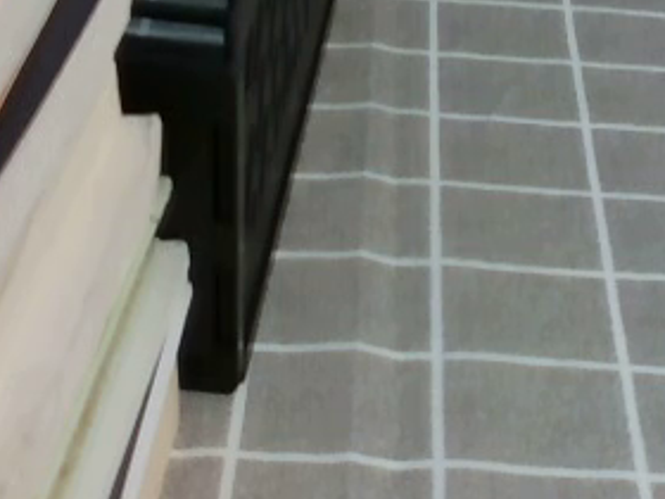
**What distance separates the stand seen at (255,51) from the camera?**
Roughly 13.4 inches.

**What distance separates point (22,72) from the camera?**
Roughly 8.1 inches.

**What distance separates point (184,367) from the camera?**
Roughly 13.9 inches.

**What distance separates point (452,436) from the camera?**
Roughly 13.7 inches.

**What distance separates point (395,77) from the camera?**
Roughly 19.0 inches.

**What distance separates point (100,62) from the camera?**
Roughly 9.1 inches.

